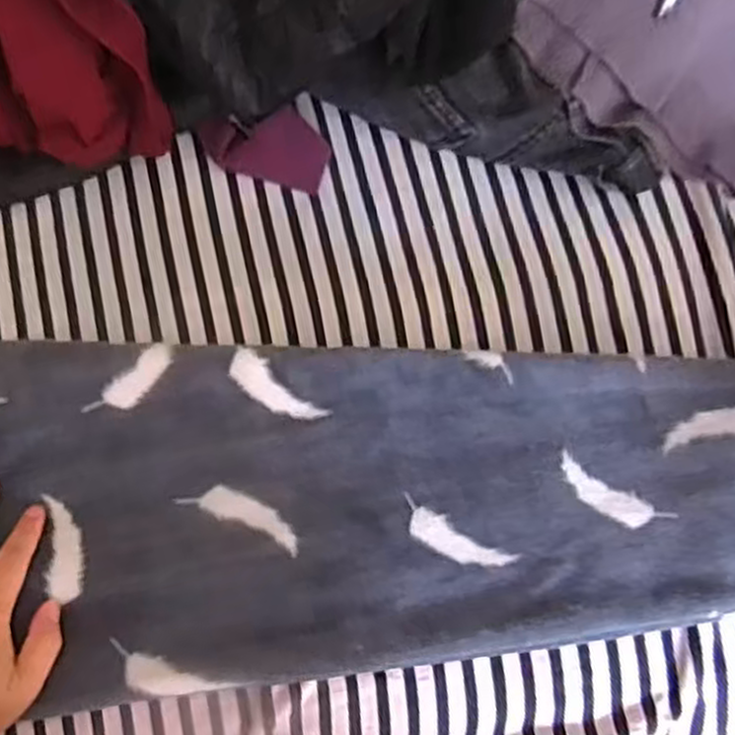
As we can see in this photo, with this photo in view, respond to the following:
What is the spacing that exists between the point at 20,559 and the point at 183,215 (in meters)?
0.288

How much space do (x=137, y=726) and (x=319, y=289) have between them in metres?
0.334

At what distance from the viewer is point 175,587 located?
0.467 m

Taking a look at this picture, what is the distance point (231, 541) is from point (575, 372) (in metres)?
0.257

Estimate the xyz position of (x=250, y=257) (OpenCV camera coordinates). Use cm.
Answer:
(-9.3, -7.9, 59.5)

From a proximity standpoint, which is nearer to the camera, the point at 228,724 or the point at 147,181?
the point at 228,724

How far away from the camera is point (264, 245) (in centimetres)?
60.1

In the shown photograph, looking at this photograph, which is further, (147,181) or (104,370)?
(147,181)

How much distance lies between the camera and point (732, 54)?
0.669m

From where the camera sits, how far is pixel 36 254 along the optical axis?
1.856ft

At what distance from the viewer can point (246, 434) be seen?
20.49 inches

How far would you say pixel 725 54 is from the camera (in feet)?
2.178

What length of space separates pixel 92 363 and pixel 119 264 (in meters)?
0.105

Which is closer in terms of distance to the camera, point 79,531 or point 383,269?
point 79,531

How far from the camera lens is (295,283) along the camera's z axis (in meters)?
0.592

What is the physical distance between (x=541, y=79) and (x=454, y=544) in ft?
1.063

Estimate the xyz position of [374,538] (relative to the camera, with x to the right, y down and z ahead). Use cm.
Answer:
(0.0, 11.4, 51.2)

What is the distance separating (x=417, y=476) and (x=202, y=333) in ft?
0.600

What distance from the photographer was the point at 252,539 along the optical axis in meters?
0.494

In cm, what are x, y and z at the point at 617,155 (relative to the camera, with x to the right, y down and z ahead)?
(16.2, -14.2, 64.4)

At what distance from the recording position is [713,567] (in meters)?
0.556
